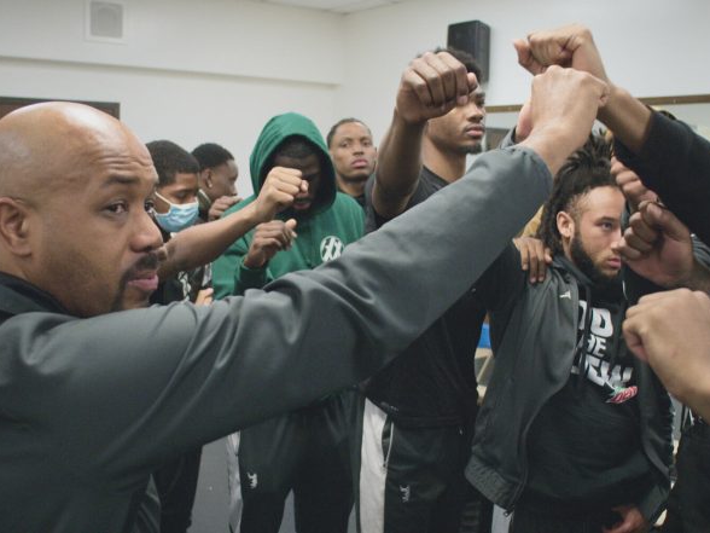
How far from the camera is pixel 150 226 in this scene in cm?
102

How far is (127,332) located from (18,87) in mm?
6026

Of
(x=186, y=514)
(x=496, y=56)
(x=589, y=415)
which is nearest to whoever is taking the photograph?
(x=589, y=415)

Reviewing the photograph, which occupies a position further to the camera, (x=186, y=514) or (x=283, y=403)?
(x=186, y=514)

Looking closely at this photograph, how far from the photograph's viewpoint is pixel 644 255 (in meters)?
1.39

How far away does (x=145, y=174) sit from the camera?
1.01m

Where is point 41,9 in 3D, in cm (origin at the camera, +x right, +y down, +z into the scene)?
(-281, -231, 586)

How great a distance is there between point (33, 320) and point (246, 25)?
678 cm

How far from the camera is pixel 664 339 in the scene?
3.30ft

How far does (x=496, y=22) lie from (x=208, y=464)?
472cm

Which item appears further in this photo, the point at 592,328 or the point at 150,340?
the point at 592,328

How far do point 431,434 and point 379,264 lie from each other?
1215 millimetres

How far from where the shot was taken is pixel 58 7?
234 inches

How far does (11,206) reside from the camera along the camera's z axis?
3.08 feet

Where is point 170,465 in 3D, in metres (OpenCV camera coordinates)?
(-0.67, 0.73, 2.41)

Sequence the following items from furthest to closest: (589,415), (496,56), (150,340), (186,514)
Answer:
1. (496,56)
2. (186,514)
3. (589,415)
4. (150,340)

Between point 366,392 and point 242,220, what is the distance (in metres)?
0.70

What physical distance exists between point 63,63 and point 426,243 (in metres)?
6.18

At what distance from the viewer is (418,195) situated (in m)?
1.91

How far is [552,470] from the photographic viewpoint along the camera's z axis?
5.96ft

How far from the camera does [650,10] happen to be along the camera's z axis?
5222 millimetres

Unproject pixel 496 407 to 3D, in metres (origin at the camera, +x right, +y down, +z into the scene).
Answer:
(0.39, 0.39, 1.84)

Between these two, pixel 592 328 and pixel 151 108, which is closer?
pixel 592 328
